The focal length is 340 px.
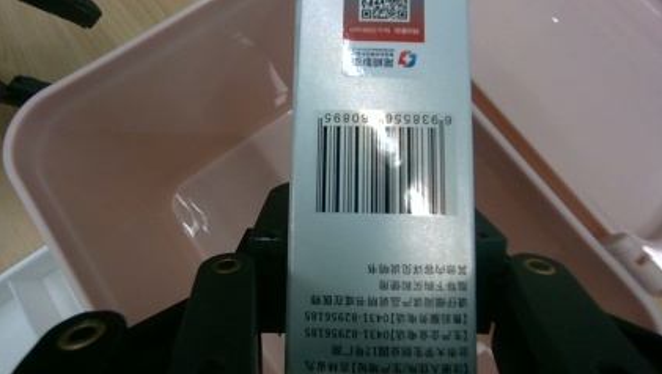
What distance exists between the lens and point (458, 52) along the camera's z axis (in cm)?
7.4

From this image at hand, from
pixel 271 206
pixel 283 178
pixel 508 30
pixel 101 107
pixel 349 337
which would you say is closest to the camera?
pixel 349 337

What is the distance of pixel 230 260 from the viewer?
73 millimetres

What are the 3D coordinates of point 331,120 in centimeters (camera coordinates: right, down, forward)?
(0.0, -1.4, 7.3)

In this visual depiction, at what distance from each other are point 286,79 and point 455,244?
187 millimetres

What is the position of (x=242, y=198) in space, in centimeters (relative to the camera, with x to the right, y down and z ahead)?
(-6.4, 0.9, 24.7)

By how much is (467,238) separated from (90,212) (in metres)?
0.16

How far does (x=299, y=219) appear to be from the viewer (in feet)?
0.23

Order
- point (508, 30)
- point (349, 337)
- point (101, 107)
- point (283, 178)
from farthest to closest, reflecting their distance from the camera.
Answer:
point (283, 178)
point (508, 30)
point (101, 107)
point (349, 337)

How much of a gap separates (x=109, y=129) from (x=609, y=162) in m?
0.24

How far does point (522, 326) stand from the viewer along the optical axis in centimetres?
5.9

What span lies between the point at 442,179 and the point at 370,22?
0.123 feet

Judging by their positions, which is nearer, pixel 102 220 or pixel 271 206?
pixel 271 206

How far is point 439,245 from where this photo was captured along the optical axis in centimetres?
7.0

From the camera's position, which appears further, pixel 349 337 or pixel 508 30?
pixel 508 30

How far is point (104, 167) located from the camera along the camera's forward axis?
0.18m

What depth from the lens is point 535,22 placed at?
184mm

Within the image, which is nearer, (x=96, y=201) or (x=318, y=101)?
(x=318, y=101)

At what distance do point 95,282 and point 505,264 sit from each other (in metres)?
0.14

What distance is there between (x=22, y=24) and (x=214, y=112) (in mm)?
221

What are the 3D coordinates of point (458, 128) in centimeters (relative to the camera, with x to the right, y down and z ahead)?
(2.7, -1.2, 7.2)

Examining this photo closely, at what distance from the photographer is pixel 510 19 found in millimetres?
184

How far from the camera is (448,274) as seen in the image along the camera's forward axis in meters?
0.07
